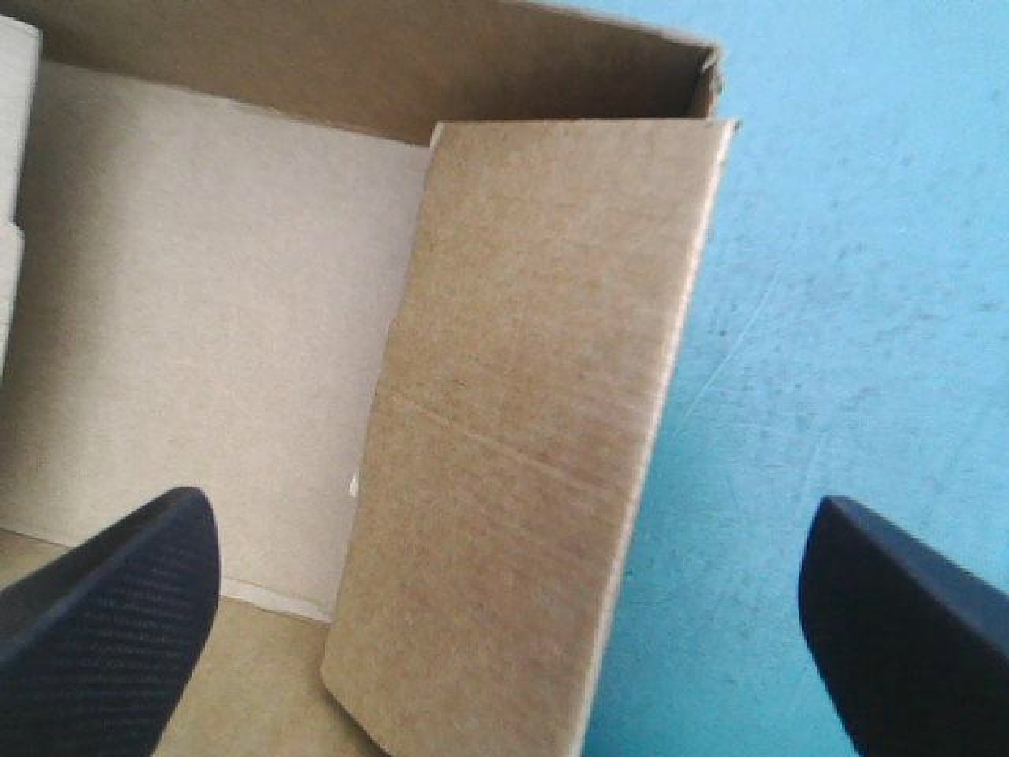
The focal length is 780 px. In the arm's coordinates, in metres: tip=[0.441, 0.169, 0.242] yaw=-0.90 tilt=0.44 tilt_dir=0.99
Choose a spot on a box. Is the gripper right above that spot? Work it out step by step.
Box: at (363, 256)
Going straight down, the gripper lands at: (542, 496)
Offset right in the picture ~ -0.076 m
Offset up in the picture ~ 0.072 m
Picture right, in the arm's axes = (cos(yaw), sin(yaw)) = (cos(-0.90), sin(-0.90)) = (0.622, -0.783)
Picture up, in the arm's axes = (-sin(yaw), cos(yaw)) = (0.783, 0.622)
Move = offset right * picture right + offset up * picture up = -0.076 * (0.622, -0.783) + 0.072 * (0.783, 0.622) = (0.009, 0.104) m
New position = tip + move = (0.441, 0.169) + (0.009, 0.104) = (0.450, 0.273) m
Length of the move = sqrt(0.009**2 + 0.104**2) = 0.104 m
Lined up (within 0.02 m)? 0.104 >= 0.02, so no
